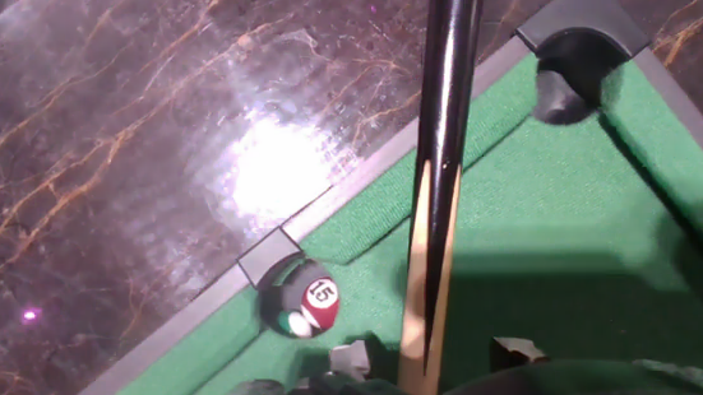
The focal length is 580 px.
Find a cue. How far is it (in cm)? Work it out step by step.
Location: (438, 120)
Endpoints: (414, 196), (456, 199)
Size in the image = √((456 − 414)² + (199 − 196)²) = 42 px
Actual size ≈ 1.6 cm
Distance = focal length × actual size / size in the image = 580 × 1.6 / 42 = 22.1 cm
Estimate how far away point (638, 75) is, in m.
0.227
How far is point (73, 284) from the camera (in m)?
0.307
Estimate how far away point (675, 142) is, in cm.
22.8
